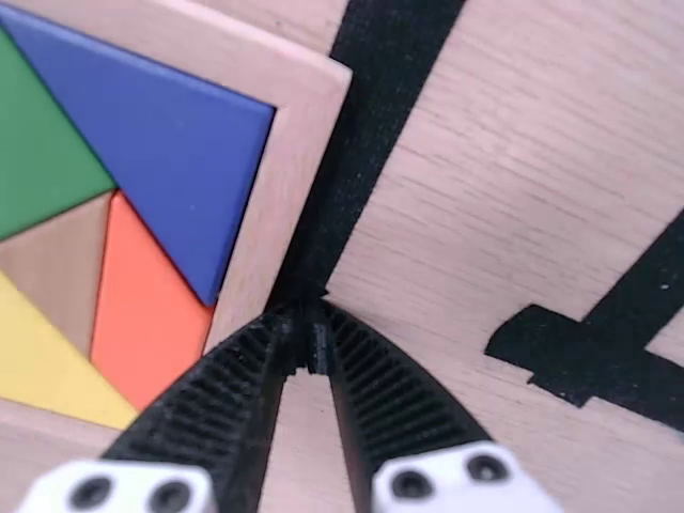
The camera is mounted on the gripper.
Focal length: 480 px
**Could you tell me how far apart the point at x=393, y=89 and the point at x=133, y=363 really are? Round it.**
4 inches

**How far away from the viewer does the point at x=133, y=363 sit? Round it.**
5 inches

**For this image, determine the depth of the point at x=347, y=192. Round it.**
4 inches

**Depth estimate for the point at x=397, y=199, please. Round it.**
4 inches

